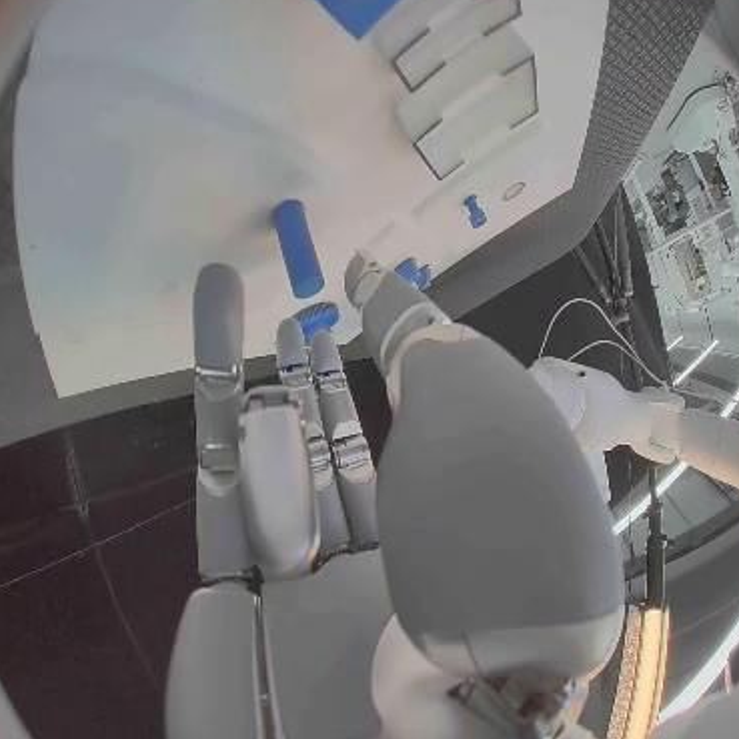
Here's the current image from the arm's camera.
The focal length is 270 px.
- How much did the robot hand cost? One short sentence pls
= I can't tell its cost from a photo.
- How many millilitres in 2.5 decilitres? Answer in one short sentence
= 2.5 decilitres is 250 millilitres.
- Looking at this photo, what's the depth of the surface at (x=287, y=163)? Answer in centimeters. No need to be exact. Digits only.
= 11
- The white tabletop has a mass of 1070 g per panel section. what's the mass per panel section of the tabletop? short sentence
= It's 1070 g per panel section.
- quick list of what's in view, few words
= Robot hand, blue parts, white table, clear trays, cables
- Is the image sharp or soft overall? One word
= Soft
